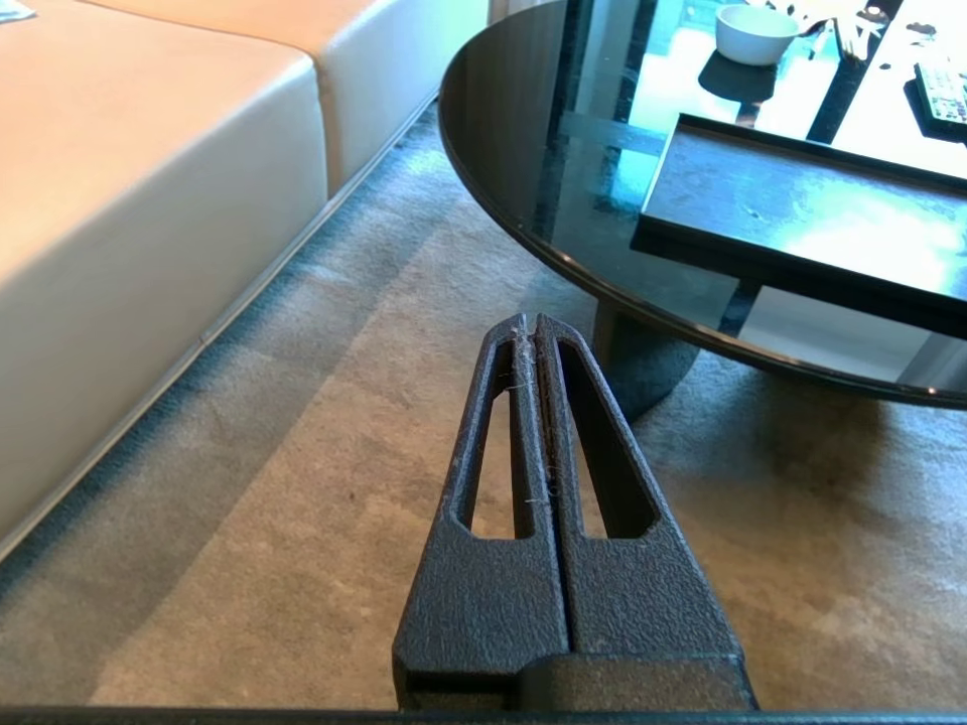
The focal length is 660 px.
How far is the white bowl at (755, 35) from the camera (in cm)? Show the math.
Actual size ≈ 10.4 cm
Opposite edges: (716, 30), (791, 41)
Apparent size = √((791 − 716)² + (41 − 30)²) = 76 px
Depth = focal length × actual size ÷ apparent size = 660 × 10.4 ÷ 76 = 90.3 cm
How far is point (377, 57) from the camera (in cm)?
114.8
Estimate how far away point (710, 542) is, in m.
0.922
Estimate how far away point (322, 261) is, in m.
1.278
